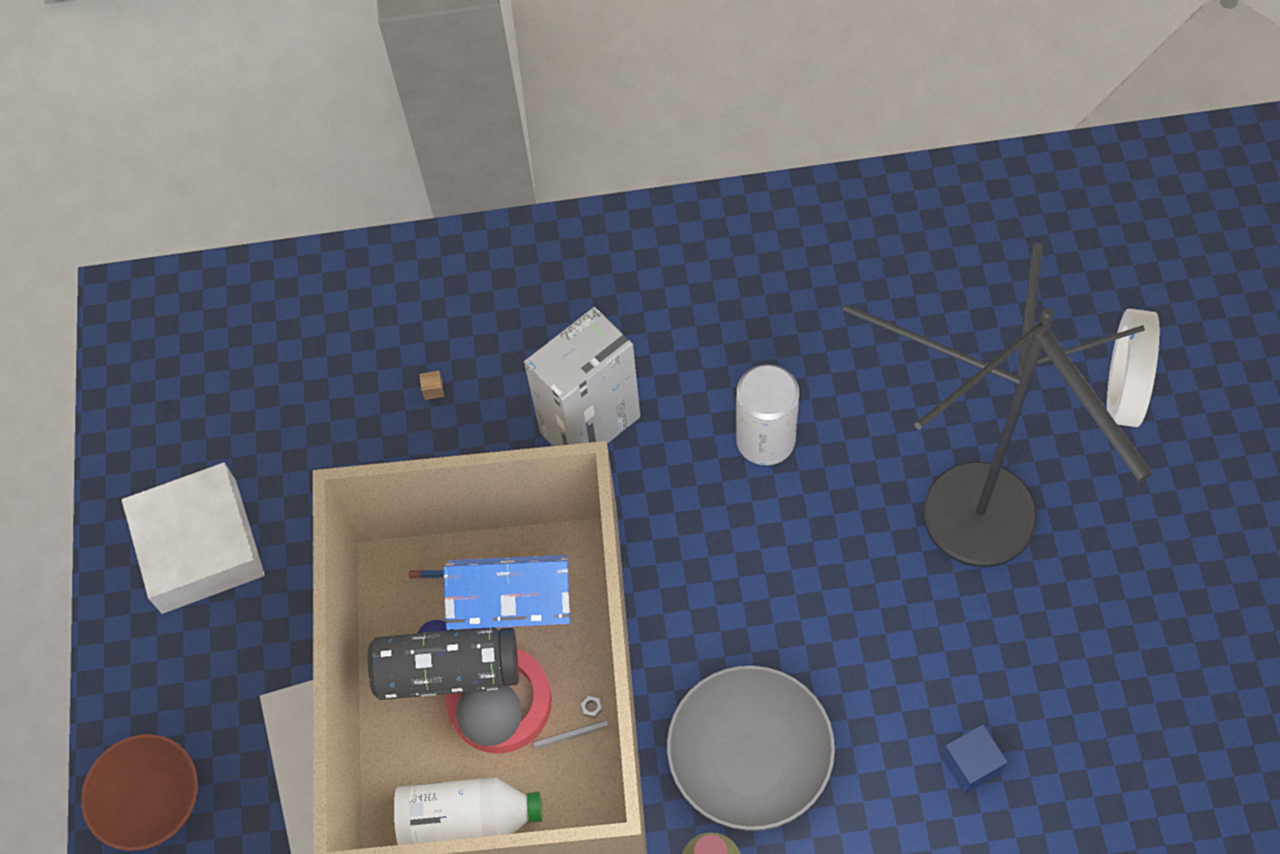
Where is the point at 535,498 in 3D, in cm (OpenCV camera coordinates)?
(-11.1, 7.6, 179.5)

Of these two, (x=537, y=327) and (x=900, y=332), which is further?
(x=537, y=327)

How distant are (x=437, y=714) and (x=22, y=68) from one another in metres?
2.159

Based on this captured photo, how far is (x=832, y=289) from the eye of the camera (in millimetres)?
1975

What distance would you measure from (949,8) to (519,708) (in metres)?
2.105

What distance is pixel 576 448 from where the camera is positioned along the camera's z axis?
67.32 inches

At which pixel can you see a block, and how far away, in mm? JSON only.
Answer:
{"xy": [973, 759], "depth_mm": 1678}

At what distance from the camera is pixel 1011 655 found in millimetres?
1769

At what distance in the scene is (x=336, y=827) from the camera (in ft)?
5.236

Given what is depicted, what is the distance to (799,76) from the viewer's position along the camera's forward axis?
10.734 feet

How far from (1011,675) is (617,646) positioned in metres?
0.438

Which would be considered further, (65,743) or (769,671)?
(65,743)

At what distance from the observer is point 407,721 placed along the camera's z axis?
176.4 cm

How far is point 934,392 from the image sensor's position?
6.265 feet

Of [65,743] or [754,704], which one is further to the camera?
[65,743]

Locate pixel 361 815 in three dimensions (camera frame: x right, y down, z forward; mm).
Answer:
(-285, 398, 1723)

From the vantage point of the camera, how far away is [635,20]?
335.1cm

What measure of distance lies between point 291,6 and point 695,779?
2.223 m
